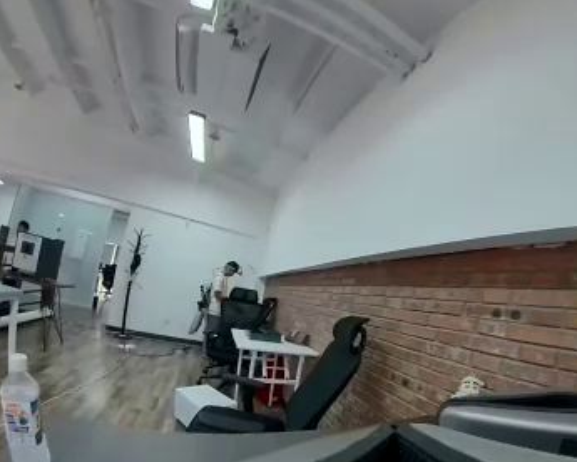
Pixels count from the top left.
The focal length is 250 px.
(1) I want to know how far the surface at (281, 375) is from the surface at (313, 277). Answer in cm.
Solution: 95 cm
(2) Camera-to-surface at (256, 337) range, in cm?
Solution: 200 cm
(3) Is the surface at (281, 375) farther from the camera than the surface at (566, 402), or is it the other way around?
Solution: The surface at (281, 375)
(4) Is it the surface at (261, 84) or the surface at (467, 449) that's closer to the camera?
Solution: The surface at (467, 449)
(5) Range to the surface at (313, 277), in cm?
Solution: 241 cm
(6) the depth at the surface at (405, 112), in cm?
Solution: 146 cm
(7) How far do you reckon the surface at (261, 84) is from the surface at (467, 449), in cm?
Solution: 336 cm
